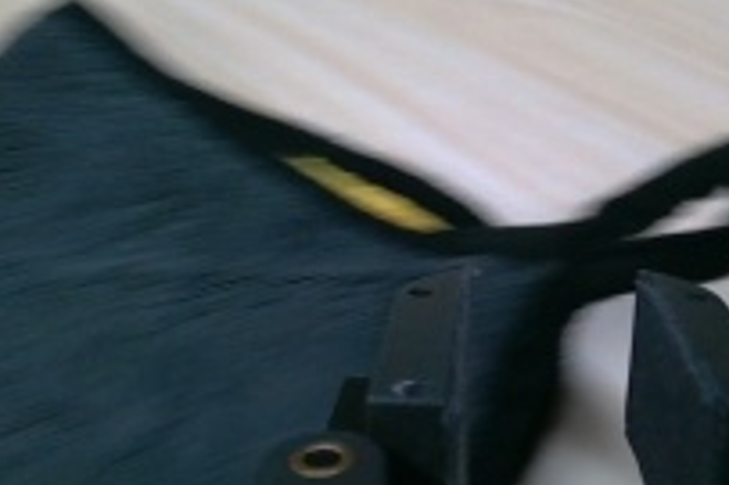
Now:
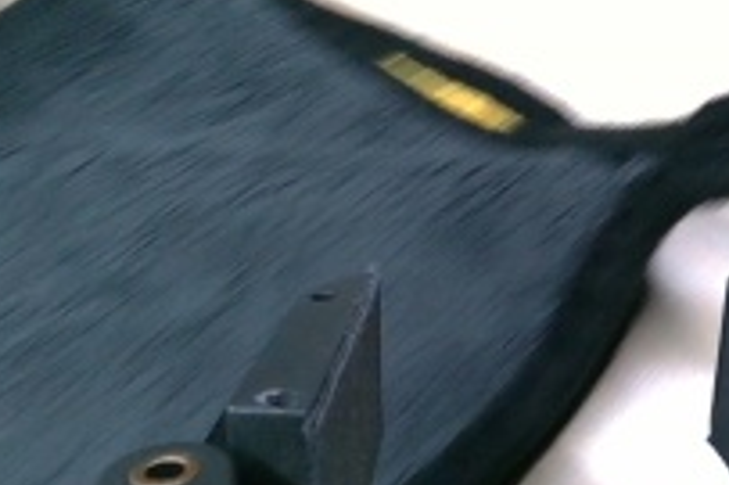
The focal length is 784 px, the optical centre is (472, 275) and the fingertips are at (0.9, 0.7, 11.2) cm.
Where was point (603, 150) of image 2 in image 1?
[515, 249]
